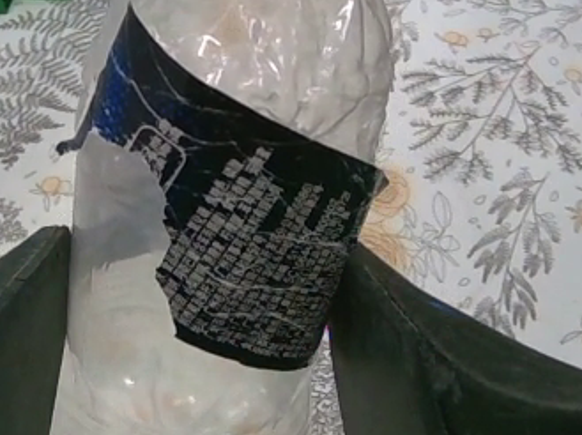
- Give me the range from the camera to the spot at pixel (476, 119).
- Around 38.8 cm
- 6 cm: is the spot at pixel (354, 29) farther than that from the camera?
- Yep
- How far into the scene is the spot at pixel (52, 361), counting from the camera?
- Around 12.5 cm
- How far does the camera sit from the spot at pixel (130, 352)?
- Around 12.3 cm
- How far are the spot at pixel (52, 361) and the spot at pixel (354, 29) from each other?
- Around 7.9 cm
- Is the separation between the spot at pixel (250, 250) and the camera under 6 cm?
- Nope
